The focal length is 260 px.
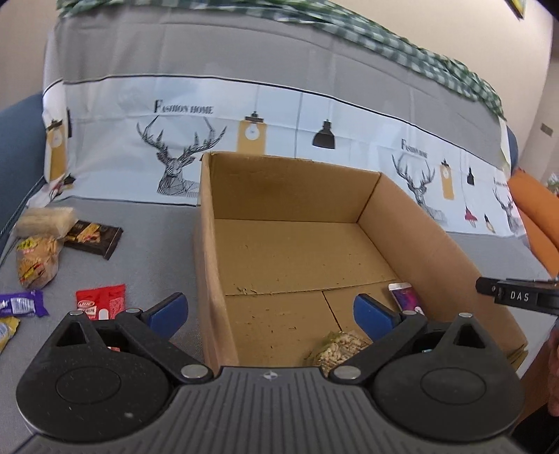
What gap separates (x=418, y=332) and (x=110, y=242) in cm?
34.8

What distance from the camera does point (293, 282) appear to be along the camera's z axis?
1.006ft

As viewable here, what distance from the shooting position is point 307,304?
0.288 metres

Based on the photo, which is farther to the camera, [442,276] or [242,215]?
[242,215]

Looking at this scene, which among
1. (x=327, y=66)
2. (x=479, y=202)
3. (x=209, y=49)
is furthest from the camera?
(x=479, y=202)

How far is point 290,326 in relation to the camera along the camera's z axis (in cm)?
26.1

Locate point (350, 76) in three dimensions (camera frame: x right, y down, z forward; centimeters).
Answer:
(19.1, -38.5, 52.9)

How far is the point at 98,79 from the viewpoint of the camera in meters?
0.375

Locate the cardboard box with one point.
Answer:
(210, 244)

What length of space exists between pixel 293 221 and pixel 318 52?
0.418m

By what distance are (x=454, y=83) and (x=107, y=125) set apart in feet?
3.358

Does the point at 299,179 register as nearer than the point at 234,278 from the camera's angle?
No

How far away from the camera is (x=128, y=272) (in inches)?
11.22

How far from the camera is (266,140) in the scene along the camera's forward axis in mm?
534

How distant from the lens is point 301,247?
1.174 feet

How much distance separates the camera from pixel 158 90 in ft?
1.432

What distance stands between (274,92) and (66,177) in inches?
18.66

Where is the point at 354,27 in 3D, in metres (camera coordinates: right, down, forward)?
(0.202, -0.512, 0.465)
